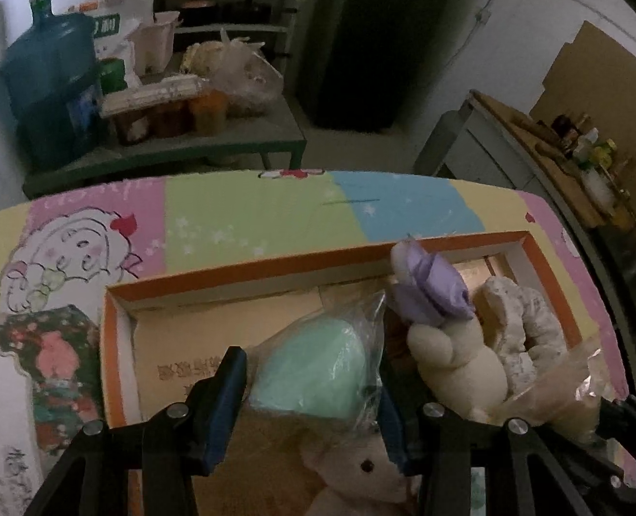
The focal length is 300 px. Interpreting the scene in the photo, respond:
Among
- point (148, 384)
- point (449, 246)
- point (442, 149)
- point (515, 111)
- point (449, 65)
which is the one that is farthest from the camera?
point (449, 65)

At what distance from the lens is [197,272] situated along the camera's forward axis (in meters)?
0.12

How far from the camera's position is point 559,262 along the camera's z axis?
10.15 inches

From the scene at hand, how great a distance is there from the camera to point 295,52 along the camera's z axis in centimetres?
156.3

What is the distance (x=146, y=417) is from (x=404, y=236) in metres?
0.20

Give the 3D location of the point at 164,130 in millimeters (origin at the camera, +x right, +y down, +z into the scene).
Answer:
(-373, -323, 615)

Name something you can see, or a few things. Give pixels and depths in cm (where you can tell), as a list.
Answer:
- orange-rimmed box (262, 272): 13.5 cm
- floral card (11, 383)
- pink plush bear (358, 484): 8.5 cm
- dark fridge (382, 32): 120.7 cm
- purple hat (435, 321): 12.0 cm
- blue water jug (54, 89)

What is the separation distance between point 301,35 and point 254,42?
0.32m

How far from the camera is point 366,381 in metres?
0.09

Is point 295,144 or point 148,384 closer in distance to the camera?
point 148,384

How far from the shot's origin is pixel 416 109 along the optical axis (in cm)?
172.8

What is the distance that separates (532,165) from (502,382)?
80.0 centimetres

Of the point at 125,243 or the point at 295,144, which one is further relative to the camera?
the point at 295,144

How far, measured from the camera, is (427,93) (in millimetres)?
1606

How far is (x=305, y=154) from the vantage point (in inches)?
59.12

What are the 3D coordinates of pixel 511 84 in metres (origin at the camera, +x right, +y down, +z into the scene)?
(0.973, -0.889, 1.060)

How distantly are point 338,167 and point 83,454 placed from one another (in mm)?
1557

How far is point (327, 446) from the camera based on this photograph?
99mm
